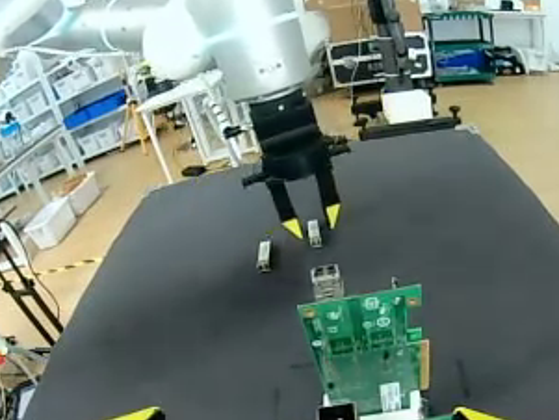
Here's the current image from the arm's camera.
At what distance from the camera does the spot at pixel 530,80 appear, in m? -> ~3.182 m.
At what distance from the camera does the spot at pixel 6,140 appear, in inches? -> ~108.8 in.
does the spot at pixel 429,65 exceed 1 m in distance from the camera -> Yes.
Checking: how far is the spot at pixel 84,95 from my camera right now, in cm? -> ~403.5 cm.
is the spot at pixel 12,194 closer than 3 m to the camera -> No.
